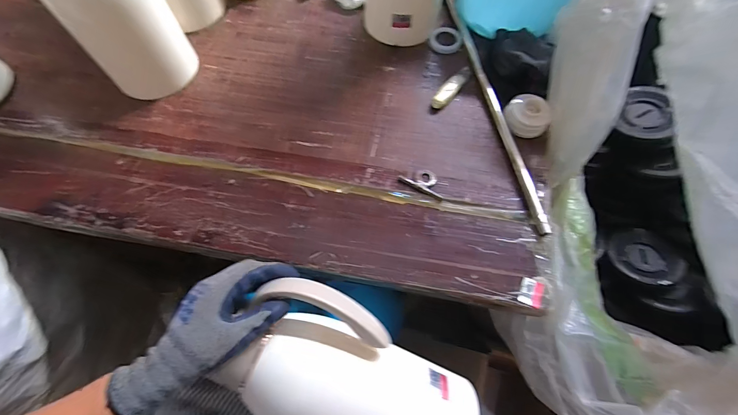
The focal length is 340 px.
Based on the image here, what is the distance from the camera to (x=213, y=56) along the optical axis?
0.586 m

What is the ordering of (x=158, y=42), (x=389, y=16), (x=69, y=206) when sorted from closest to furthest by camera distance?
1. (x=69, y=206)
2. (x=158, y=42)
3. (x=389, y=16)

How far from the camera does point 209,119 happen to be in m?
0.536

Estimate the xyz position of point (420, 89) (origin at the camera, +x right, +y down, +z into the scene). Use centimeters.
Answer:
(8.7, -19.9, 56.8)

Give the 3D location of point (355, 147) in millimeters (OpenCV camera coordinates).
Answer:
(-20, -94, 523)

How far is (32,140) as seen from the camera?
0.489m

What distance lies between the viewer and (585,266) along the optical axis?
1.603ft

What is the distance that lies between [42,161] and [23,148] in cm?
3.7

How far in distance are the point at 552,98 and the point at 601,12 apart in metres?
0.120

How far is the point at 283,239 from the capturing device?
46.5 cm

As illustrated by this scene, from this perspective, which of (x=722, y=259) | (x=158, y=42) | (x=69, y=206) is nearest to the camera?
(x=722, y=259)

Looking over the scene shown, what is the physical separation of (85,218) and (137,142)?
0.423ft

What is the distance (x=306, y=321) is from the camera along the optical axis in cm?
35.9

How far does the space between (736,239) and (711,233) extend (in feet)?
0.071

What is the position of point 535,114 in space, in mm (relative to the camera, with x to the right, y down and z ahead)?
(262, -147, 529)

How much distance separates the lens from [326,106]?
55.1cm

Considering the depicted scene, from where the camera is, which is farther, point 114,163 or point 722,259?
point 114,163

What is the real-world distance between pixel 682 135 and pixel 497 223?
0.920 feet

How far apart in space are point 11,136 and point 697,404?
3.170ft

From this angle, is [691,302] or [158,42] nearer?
[158,42]

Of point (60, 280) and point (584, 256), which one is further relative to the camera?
point (60, 280)

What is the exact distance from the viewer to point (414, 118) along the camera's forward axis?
54.8cm

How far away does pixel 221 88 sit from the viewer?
563mm
